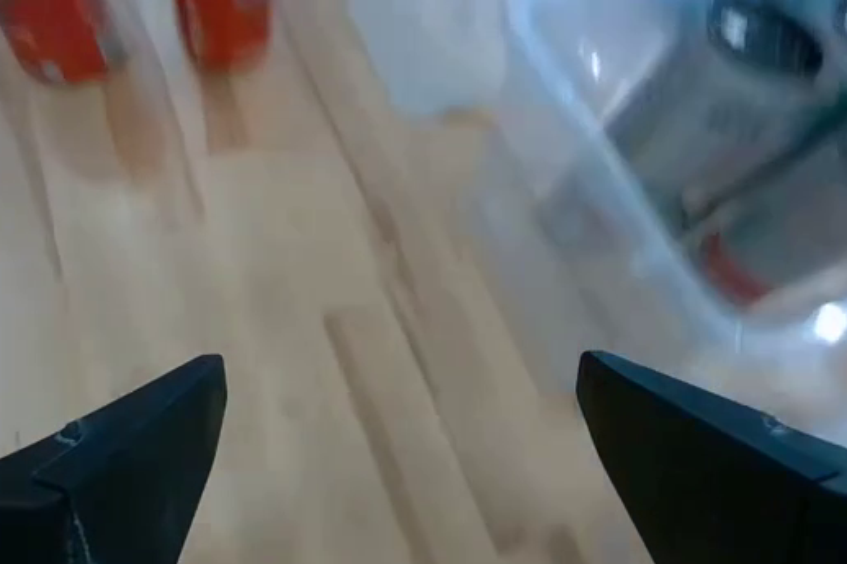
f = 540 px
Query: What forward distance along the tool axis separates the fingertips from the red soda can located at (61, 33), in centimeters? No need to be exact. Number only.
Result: 28
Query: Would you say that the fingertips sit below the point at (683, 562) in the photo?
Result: no
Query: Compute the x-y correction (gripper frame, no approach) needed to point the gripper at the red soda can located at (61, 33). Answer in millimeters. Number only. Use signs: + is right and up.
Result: [-202, 92]
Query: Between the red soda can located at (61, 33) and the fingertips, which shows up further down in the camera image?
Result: the fingertips
